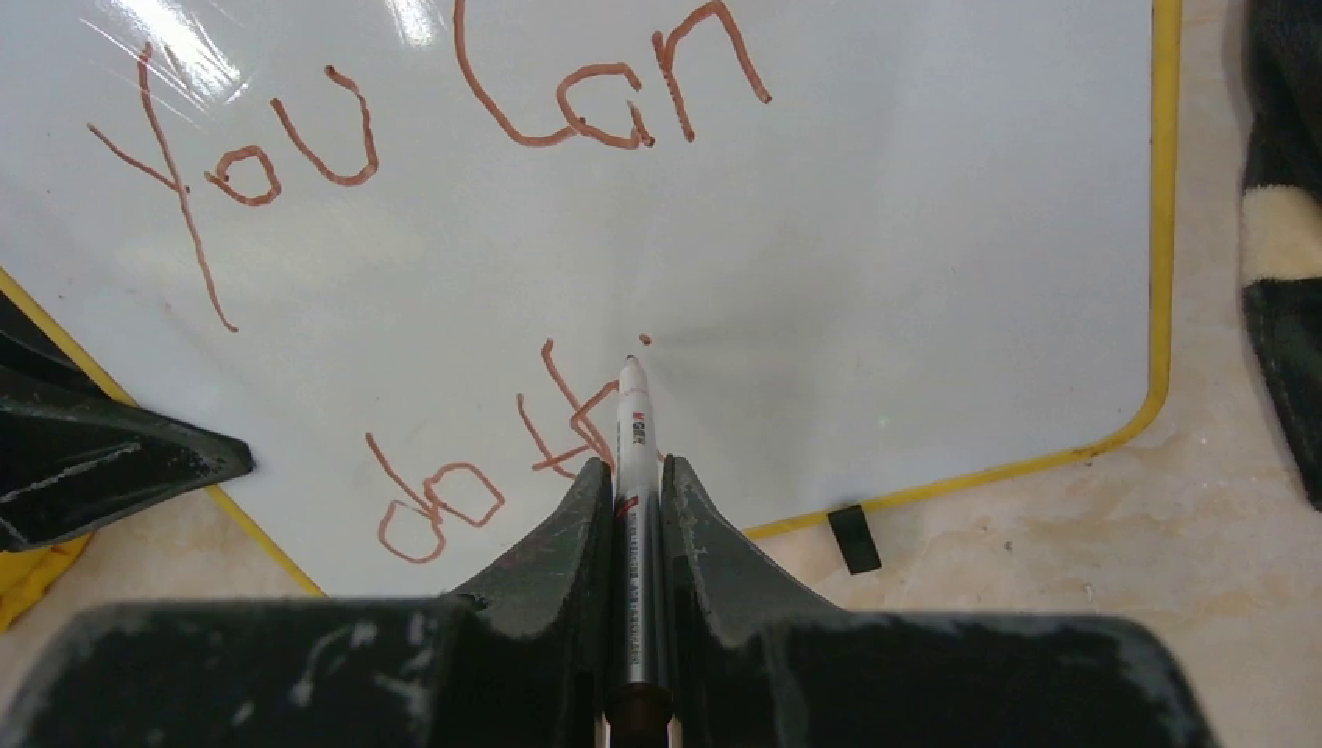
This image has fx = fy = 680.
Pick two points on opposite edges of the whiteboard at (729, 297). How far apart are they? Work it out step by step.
Physical span ≈ 36.6 cm
Endpoints: (31, 297), (1148, 297)
Apparent span = 1148 − 31 = 1117 px
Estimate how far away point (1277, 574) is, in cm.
23.3
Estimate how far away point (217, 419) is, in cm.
24.7
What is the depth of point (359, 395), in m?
0.24
